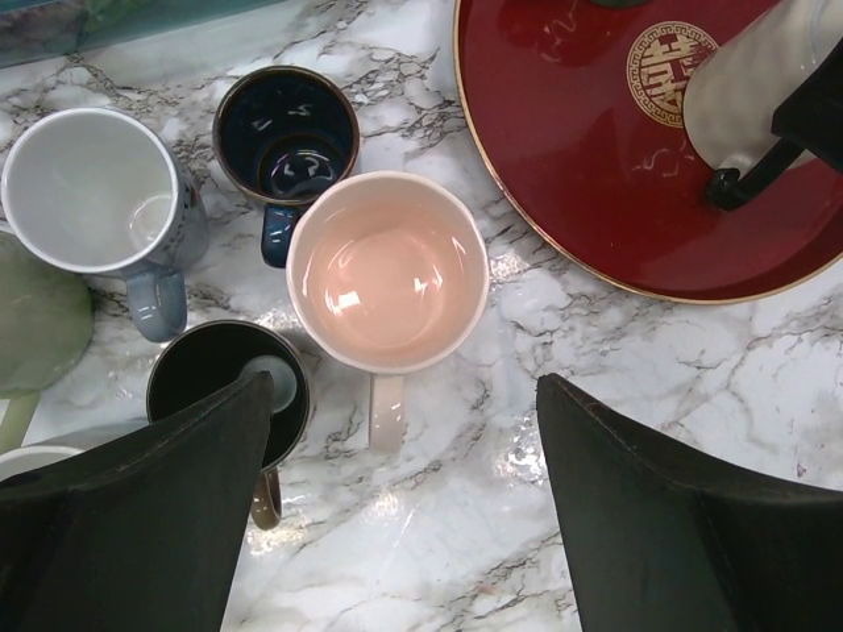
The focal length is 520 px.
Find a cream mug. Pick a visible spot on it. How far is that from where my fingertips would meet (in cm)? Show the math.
Where the fingertips would meet: pixel (402, 387), depth ≈ 14.9 cm
Cream mug: pixel (387, 263), depth ≈ 30.8 cm
Ahead = object depth - fingertip depth = 30.8 - 14.9 = 15.9 cm
Right of the fingertips ≈ -1.6 cm
Down from the fingertips ≈ -5.3 cm
Total distance = √(ahead² + right² + down²) = √(15.9² + (-1.6)² + (-5.3)²) = 16.8 cm
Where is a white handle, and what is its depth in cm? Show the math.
Pixel: (387, 387)
Opposite edges: (387, 375), (387, 452)
Size in the image = 452 - 375 = 77 px
Real size ≈ 3.6 cm
Depth = focal length × real size / size in the image = 520 × 3.6 / 77 = 24.3 cm
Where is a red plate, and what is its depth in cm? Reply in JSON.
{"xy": [577, 131], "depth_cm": 32.1}
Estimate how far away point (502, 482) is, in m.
0.312
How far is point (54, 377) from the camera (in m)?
0.271
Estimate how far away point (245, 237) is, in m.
0.301
